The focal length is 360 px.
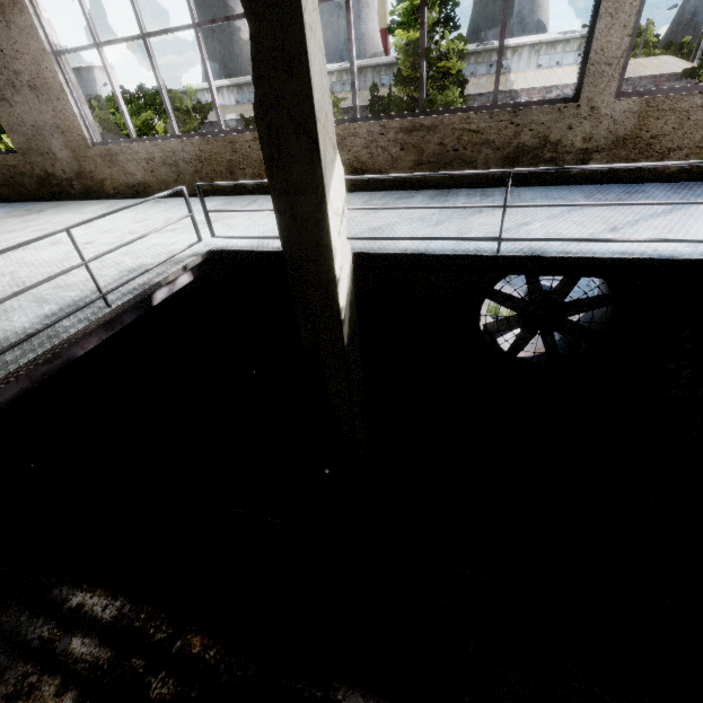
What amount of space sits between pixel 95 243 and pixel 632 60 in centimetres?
3205

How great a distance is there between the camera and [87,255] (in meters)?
4.29

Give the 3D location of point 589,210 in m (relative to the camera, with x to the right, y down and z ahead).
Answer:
(2.57, -1.53, 3.92)

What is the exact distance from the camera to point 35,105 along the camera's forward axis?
6.45m

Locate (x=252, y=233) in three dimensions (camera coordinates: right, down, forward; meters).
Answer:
(-1.21, -1.45, 4.41)

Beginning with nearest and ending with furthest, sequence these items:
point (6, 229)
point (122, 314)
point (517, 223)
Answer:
point (122, 314) → point (517, 223) → point (6, 229)

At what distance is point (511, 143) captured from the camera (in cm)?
474

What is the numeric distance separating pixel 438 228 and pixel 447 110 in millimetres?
2087

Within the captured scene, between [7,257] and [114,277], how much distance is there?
2.20 metres

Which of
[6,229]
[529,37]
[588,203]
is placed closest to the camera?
[588,203]

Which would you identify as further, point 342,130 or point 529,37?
point 529,37

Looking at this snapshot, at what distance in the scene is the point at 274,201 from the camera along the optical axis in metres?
2.90

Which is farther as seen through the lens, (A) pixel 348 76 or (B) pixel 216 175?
(A) pixel 348 76

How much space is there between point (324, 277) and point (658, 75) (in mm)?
26325

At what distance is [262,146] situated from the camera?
268cm

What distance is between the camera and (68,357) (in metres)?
2.81

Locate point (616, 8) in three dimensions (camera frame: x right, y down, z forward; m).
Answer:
(2.77, -3.59, 3.82)

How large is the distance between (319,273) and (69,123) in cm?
672

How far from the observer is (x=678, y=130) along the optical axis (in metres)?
4.21

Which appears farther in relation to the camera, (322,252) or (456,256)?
(456,256)

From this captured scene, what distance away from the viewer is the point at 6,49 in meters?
6.01

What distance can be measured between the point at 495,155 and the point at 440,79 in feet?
56.1

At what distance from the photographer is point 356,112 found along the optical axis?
16.8 ft
